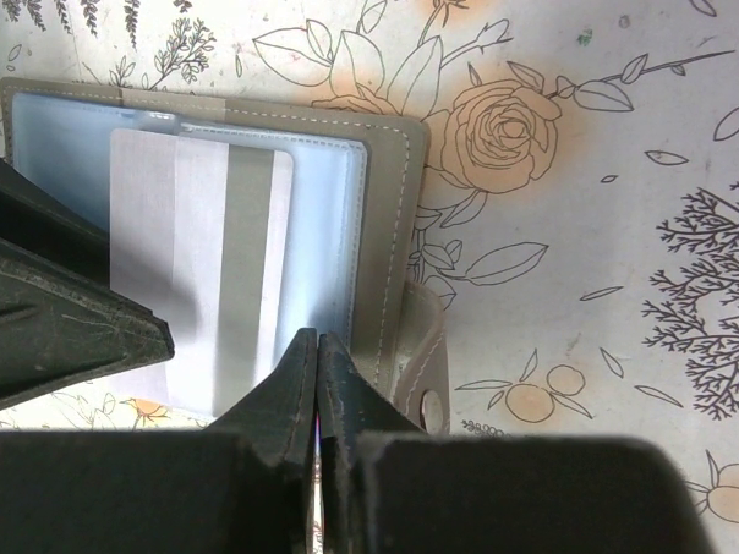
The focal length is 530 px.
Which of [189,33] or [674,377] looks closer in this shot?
[674,377]

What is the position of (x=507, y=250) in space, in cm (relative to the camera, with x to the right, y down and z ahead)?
(3.3, -0.7, 13.3)

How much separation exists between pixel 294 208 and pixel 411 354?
50 mm

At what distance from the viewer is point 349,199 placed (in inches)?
5.38

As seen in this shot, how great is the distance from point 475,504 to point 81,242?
15.7 centimetres

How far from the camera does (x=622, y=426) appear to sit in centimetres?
13.1

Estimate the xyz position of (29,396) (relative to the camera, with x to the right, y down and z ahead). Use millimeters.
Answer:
(-93, 33, 137)

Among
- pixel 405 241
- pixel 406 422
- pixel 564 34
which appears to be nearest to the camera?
pixel 406 422

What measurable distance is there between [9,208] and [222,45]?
3.13 inches

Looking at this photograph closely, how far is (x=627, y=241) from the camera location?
0.123 meters

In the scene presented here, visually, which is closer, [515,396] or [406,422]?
[406,422]

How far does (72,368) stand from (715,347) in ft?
0.518

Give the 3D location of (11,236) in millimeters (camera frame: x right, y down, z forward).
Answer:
(-109, -12, 151)

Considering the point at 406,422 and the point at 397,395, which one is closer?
the point at 406,422

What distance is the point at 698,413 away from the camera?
0.125 m

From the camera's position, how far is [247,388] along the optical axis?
0.537 ft

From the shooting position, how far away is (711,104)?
11.2cm

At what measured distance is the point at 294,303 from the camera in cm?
14.9

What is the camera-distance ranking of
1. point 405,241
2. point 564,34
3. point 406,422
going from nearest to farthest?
point 406,422 → point 564,34 → point 405,241

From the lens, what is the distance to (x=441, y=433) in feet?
0.477

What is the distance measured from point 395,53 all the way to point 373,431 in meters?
0.095

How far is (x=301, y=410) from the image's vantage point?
8.7cm

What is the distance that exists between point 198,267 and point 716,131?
5.09 inches
